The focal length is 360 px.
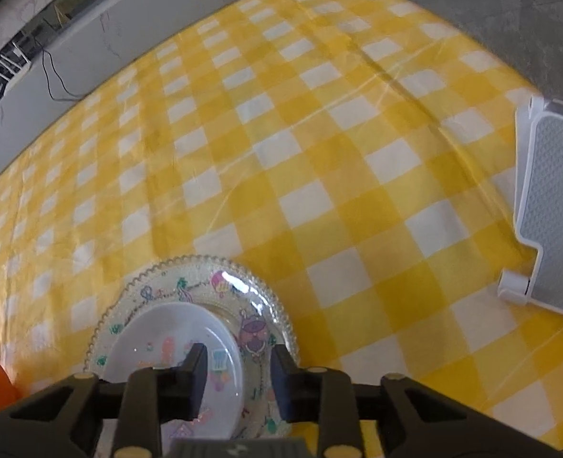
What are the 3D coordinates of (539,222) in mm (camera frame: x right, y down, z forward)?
(129, -7, 143)

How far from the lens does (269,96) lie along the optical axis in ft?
0.981

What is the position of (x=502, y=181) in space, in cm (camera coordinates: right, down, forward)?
(13.8, -3.3, 19.1)

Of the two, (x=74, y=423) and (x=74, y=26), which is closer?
(x=74, y=423)

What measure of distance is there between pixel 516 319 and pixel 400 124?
149mm

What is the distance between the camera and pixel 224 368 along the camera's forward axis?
0.170 m

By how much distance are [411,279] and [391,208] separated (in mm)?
46

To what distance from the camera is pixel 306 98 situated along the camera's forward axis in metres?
0.283

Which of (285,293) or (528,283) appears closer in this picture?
(528,283)

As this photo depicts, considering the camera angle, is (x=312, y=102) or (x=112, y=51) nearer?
(x=312, y=102)

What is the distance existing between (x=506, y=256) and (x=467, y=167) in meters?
0.062

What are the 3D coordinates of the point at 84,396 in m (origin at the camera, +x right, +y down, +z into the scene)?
(-0.047, 0.039, 0.069)

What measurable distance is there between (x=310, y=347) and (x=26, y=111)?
6.134 feet

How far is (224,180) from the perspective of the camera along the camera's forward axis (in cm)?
26.8

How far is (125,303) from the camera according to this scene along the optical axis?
219 mm

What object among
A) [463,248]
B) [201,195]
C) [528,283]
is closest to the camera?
[528,283]

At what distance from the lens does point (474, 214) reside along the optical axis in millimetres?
189

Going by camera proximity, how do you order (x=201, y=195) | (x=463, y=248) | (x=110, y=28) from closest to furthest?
(x=463, y=248)
(x=201, y=195)
(x=110, y=28)

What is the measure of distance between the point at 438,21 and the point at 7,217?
1.901 feet

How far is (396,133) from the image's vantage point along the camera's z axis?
23.4cm

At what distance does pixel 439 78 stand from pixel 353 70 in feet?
0.239

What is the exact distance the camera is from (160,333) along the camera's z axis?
0.626ft

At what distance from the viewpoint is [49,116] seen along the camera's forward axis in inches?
57.79
